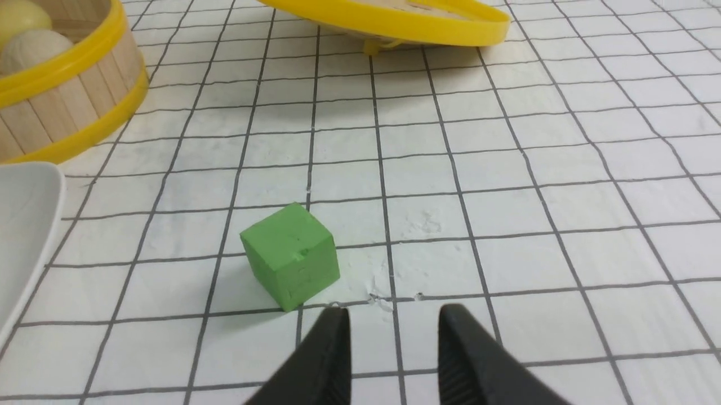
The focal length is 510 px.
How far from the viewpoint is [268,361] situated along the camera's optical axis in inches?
9.40

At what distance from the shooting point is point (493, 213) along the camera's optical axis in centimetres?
30.4

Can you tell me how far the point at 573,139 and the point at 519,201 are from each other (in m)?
0.078

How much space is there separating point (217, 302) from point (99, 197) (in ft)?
0.421

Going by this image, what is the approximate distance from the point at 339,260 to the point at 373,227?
1.24 inches

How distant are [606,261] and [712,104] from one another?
19.2 centimetres

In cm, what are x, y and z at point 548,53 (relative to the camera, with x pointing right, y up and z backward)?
(16.2, 13.3, -44.1)

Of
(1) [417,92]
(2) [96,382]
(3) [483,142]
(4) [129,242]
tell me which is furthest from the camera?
(1) [417,92]

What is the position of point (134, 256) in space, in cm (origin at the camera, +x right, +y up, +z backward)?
(-12.8, -2.8, -29.2)

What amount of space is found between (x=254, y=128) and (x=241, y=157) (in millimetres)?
34

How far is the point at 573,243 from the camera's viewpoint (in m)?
0.283

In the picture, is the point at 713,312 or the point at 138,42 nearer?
the point at 713,312

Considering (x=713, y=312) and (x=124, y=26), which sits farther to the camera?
(x=124, y=26)

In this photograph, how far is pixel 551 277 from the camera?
0.267 meters

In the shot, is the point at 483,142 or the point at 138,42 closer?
the point at 483,142

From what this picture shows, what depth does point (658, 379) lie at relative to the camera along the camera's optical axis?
0.394 ft

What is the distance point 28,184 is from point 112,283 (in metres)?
0.092

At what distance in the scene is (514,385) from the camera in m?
0.074

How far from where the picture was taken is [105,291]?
0.275 m

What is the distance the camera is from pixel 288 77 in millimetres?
434

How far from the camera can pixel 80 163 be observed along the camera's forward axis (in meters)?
0.359

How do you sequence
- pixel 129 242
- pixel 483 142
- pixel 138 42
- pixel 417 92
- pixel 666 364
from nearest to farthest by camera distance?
1. pixel 666 364
2. pixel 129 242
3. pixel 483 142
4. pixel 417 92
5. pixel 138 42

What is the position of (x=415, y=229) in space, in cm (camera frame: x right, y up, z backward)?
(3.3, -1.3, -29.7)
